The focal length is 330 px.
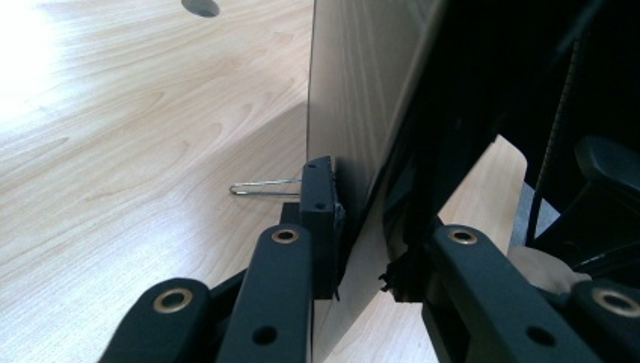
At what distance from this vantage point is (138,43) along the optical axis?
0.358 metres

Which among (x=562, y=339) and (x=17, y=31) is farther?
(x=17, y=31)

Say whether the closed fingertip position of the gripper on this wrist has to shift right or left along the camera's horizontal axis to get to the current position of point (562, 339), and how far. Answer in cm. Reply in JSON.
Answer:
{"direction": "right", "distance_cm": 2.6}

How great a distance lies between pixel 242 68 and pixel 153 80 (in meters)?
0.105

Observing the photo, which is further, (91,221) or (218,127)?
(218,127)

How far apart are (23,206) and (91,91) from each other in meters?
0.124

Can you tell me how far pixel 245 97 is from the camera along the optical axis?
1.235 ft

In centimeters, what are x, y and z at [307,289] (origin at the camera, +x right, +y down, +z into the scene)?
(-0.2, 2.0, 6.1)

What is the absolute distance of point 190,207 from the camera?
0.281m

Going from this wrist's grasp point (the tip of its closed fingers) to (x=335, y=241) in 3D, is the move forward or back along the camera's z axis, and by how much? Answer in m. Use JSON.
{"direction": "back", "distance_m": 0.025}

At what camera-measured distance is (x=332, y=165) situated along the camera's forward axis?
0.128 meters

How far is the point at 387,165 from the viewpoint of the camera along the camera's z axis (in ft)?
0.200

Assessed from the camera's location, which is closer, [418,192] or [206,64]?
[418,192]

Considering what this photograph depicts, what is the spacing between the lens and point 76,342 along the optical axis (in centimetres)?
20.5

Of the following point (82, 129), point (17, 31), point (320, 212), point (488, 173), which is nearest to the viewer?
point (320, 212)

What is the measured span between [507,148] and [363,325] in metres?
0.421

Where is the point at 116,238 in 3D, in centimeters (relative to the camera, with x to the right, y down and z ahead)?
(-15.3, 4.2, 24.6)

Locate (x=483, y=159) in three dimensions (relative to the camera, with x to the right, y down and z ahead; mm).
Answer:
(251, -34, 502)

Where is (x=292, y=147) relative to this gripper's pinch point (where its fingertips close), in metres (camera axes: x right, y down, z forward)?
(-0.041, -0.040, 0.251)

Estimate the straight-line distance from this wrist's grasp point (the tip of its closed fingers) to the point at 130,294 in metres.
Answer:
0.201

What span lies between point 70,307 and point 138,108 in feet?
0.603

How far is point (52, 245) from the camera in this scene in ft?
0.744

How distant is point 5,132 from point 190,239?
0.166 m

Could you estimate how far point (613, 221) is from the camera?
426mm

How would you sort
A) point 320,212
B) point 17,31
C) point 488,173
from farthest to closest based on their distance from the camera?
1. point 488,173
2. point 17,31
3. point 320,212

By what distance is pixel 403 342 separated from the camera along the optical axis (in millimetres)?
291
